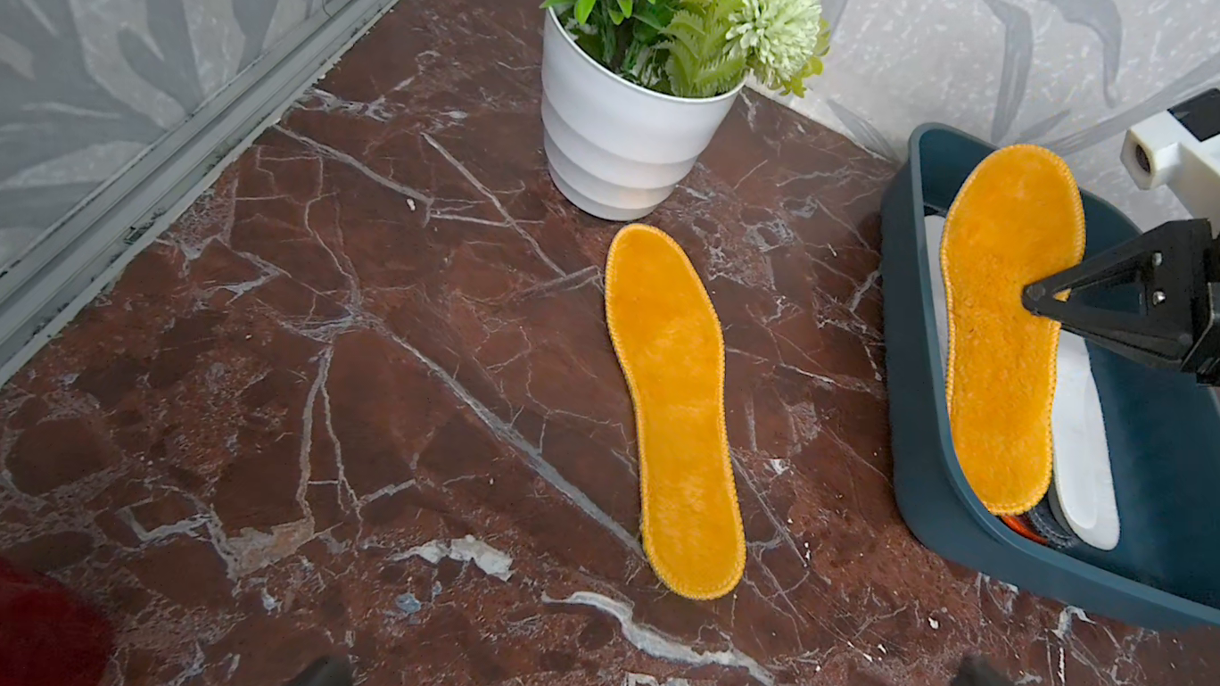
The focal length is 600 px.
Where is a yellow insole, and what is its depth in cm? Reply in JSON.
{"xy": [663, 321], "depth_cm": 39.3}
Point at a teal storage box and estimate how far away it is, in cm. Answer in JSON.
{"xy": [1191, 566], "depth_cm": 40.4}
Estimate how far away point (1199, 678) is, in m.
0.399
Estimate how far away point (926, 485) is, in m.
0.345
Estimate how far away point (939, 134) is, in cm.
49.9
